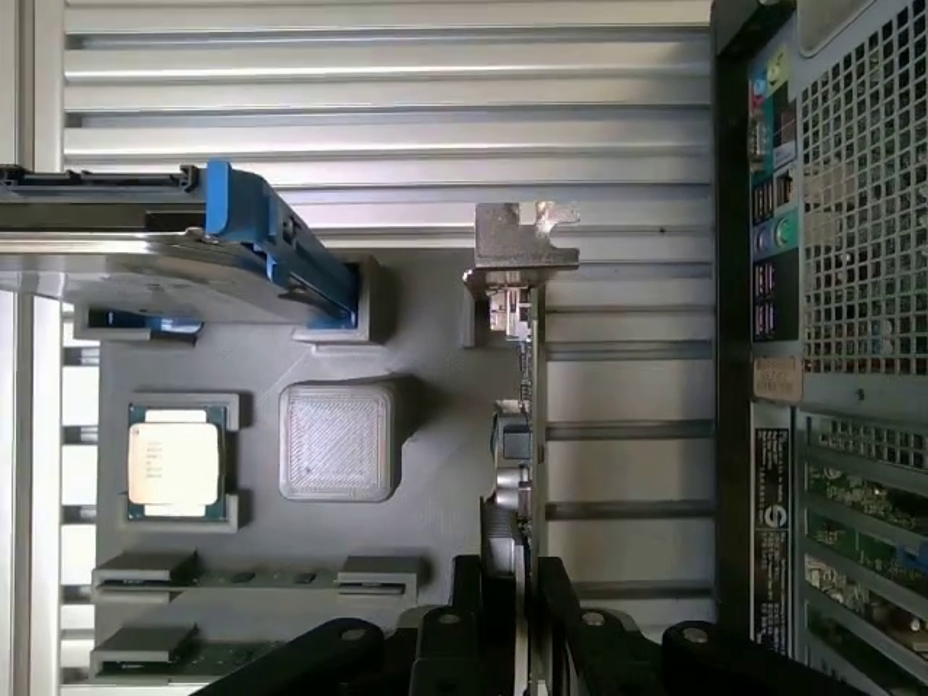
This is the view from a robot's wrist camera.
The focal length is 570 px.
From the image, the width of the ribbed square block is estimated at 1.1 in.
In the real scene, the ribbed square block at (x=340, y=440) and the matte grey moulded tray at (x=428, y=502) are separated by 5.9 in, point to point.
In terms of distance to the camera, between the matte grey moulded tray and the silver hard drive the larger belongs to the matte grey moulded tray.
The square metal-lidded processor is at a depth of 10.4 in.
